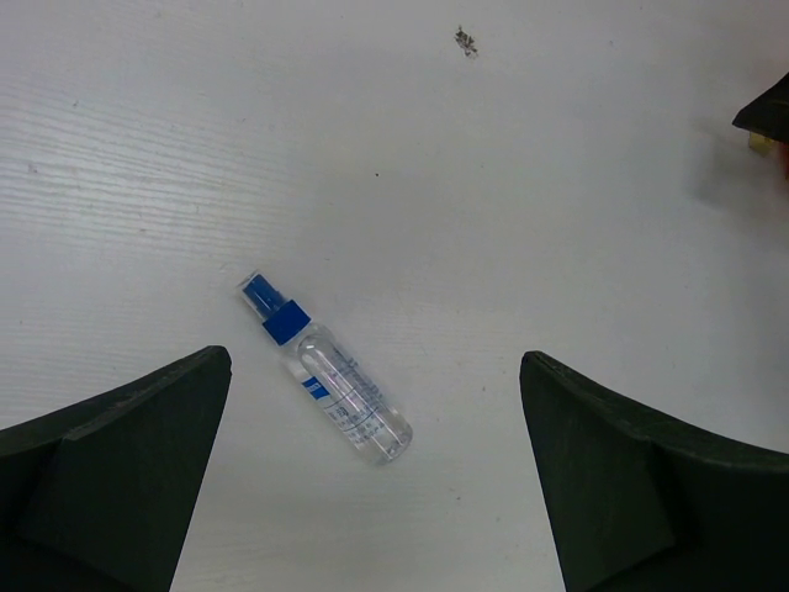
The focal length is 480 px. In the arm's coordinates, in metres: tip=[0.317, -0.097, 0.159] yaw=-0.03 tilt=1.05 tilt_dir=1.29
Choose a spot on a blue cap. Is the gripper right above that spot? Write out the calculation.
Blue cap: pixel (284, 317)
Going straight down, the gripper lands at: (292, 358)
Gap right in the picture ≈ -0.006 m
Gap up in the picture ≈ 0.022 m
Picture right, in the arm's axes = (cos(yaw), sin(yaw)) = (cos(-0.03), sin(-0.03)) = (1.000, -0.030)
Picture up, in the arm's axes = (-sin(yaw), cos(yaw)) = (0.030, 1.000)
Move = gap right × picture right + gap up × picture up = -0.006 × (1.000, -0.030) + 0.022 × (0.030, 1.000) = (-0.005, 0.022) m
Target = tip + move = (0.317, -0.097) + (-0.005, 0.022) = (0.312, -0.075) m
Length of the move = √((-0.005)² + 0.022²) = 0.023 m
Lined up (within 0.02 m)? 0.023 ≥ 0.02, so no
